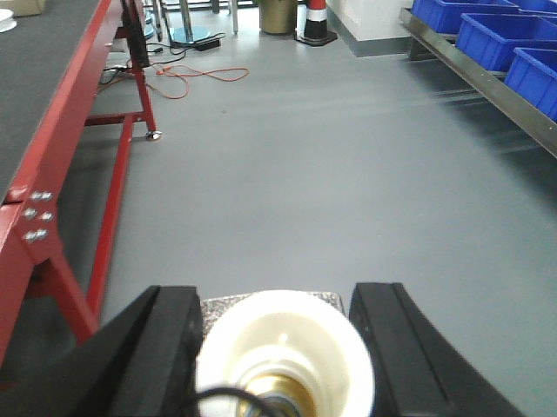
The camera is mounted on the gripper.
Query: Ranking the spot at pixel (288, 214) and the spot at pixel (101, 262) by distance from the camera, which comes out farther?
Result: the spot at pixel (288, 214)
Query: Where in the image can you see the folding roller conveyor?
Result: no folding roller conveyor in view
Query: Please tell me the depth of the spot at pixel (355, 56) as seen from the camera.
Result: 2.95 m
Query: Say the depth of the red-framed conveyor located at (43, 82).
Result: 1.04 m
